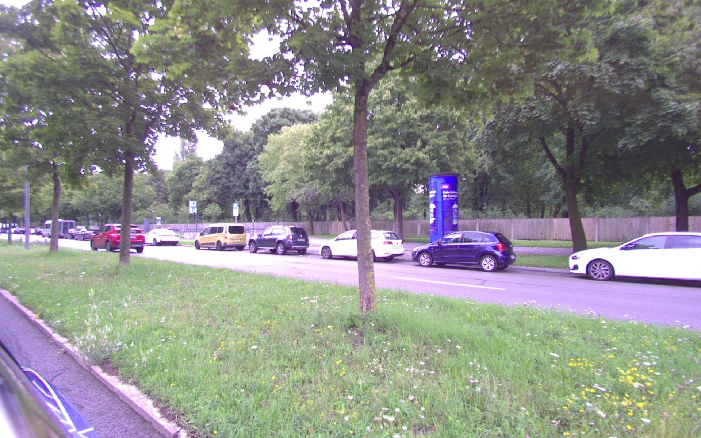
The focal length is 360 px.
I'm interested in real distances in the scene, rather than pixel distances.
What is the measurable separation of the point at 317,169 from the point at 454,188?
32.7ft

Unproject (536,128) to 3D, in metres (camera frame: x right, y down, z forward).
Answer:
(6.33, -2.89, 12.07)

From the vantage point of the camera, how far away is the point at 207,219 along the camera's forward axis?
231 feet

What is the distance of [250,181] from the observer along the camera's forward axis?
6257 centimetres

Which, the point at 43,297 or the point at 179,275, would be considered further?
the point at 179,275

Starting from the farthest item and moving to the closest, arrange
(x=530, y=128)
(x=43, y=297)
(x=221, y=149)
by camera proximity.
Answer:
(x=221, y=149) → (x=530, y=128) → (x=43, y=297)

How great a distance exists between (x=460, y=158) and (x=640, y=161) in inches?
384

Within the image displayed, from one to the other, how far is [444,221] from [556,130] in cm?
619

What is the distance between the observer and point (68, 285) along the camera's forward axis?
7.62m

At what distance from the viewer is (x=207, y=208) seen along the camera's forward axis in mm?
69900

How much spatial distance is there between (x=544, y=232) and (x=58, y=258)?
32505 mm

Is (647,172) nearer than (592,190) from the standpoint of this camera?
Yes

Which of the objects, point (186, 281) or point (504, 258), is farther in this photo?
point (504, 258)

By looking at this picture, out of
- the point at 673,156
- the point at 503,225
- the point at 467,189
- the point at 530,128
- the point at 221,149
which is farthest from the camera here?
the point at 221,149

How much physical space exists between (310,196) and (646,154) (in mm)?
28084

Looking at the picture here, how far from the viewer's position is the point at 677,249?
9862 mm

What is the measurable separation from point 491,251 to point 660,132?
5764 millimetres

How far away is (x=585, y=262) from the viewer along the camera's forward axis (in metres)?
11.2

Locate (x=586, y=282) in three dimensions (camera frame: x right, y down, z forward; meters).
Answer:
(6.95, 1.81, 10.47)

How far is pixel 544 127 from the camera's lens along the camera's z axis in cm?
1327

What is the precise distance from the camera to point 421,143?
2312 centimetres

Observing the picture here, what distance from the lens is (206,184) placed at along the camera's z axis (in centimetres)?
6460

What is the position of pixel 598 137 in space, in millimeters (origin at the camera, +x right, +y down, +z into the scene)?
(10127, -3097, 14525)
